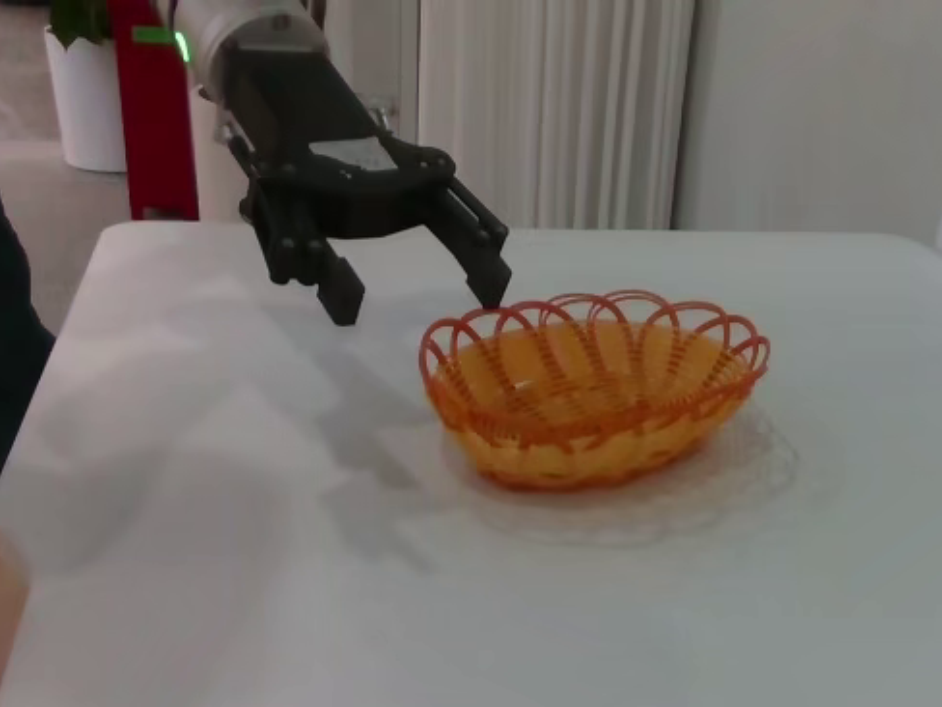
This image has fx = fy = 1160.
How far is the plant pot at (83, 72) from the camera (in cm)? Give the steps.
Physical span ≈ 36.9 cm
Edges: (79, 39), (98, 171)
Apparent span = √((98 - 79)² + (171 - 39)²) = 133 px
Distance = focal length · physical span / apparent span = 1160 · 36.9 / 133 = 321.8 cm
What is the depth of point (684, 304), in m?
0.726
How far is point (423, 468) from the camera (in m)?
0.517
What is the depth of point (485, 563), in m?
0.453
